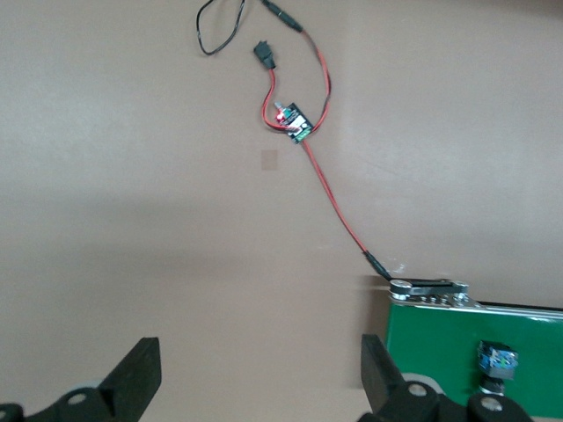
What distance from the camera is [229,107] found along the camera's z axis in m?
0.490

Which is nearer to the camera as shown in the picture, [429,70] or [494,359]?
[494,359]

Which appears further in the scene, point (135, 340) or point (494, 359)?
point (135, 340)

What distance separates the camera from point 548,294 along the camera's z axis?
0.539 m

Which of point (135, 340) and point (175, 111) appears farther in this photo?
point (135, 340)

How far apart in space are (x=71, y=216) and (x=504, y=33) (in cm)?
68.6

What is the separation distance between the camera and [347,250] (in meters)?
0.521

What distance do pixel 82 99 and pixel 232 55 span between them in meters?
0.224

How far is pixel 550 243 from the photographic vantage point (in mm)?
529

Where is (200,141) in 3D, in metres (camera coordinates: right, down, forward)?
(-0.122, -0.107, 0.495)

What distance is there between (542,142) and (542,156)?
0.83 inches

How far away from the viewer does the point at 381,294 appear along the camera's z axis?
531 mm

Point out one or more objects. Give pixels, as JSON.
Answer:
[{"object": "red wire", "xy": [338, 212]}]

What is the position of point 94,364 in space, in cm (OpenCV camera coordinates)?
(-29.8, 23.5, 53.0)

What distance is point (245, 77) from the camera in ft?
1.593

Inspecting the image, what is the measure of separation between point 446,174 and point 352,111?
17.2 centimetres

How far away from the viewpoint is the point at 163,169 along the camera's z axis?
19.61 inches

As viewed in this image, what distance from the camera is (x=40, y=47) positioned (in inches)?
18.56
